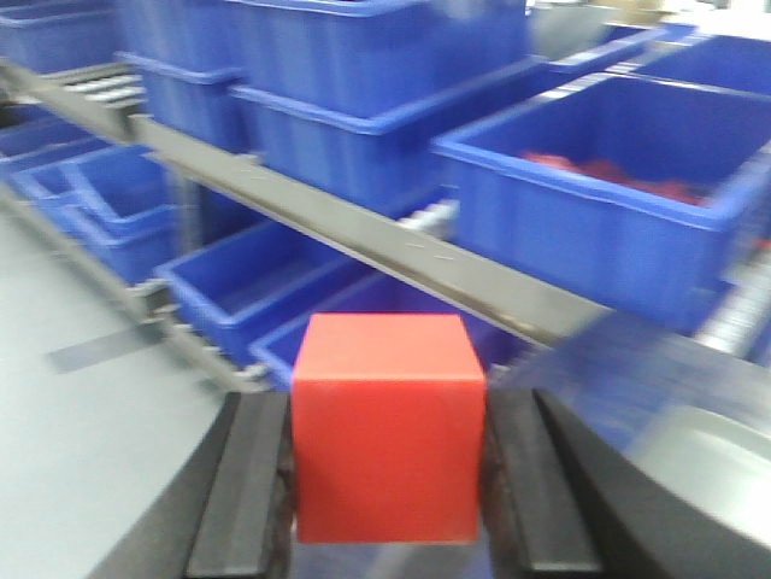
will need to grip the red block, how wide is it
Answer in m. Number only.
0.035
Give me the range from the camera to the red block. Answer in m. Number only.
0.108
